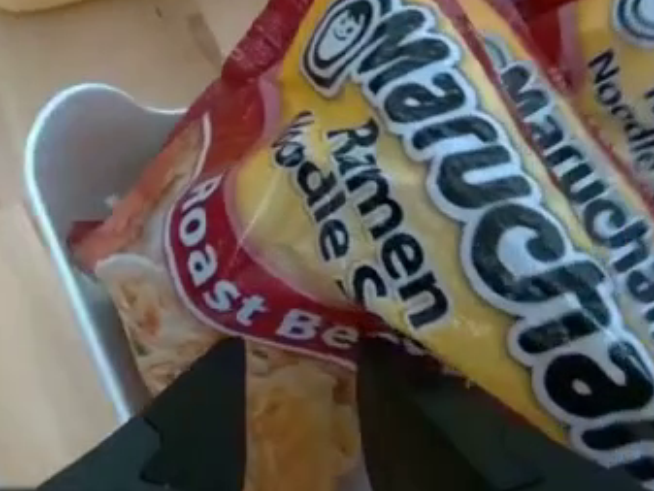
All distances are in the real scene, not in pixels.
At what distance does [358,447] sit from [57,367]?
121 mm

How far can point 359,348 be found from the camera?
10.3cm

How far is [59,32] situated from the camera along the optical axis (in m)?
0.23

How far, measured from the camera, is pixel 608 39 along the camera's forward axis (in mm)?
186

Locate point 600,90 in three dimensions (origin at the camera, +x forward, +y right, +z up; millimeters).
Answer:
(187, 75, 43)

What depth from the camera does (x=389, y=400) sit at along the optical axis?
0.287ft

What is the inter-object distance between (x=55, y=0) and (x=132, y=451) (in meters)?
0.22

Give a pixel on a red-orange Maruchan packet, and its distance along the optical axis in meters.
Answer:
(394,274), 0.094 meters

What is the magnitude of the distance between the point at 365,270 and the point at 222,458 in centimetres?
3.7

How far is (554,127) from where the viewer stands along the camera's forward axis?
0.573ft

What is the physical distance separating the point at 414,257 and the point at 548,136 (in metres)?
0.10

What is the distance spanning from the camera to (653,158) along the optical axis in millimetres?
185

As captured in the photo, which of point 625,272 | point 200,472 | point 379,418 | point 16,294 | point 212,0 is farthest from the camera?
point 212,0

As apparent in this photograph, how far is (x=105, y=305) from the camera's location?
0.433 feet

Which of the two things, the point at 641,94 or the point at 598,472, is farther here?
the point at 641,94

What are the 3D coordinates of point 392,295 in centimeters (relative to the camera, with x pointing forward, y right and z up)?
(9.4, 0.9, -0.7)

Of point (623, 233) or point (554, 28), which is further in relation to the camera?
point (554, 28)

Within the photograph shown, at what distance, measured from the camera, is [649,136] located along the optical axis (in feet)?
0.61
